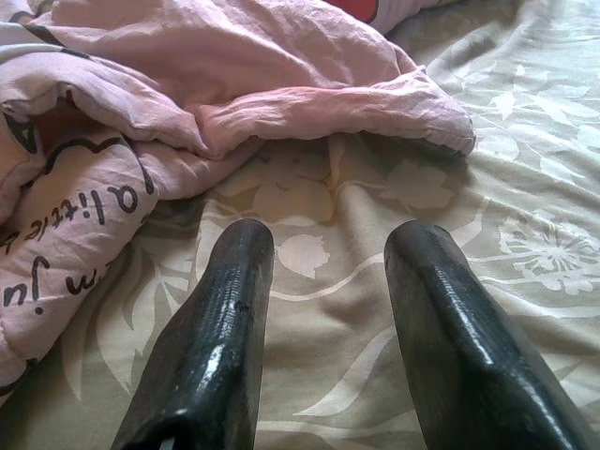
The actual distance between point [18, 354] and point [23, 301] is close to 23 millimeters.
From the viewpoint of this photo, point [308, 97] is 223 millimeters away.
Point [218, 252] has a depth from the camera of 86 millimeters.
In this image, the depth of point [18, 354] is roughly 164 millimeters.
Of point [23, 301] and point [262, 179], the lower depth value goes to point [23, 301].
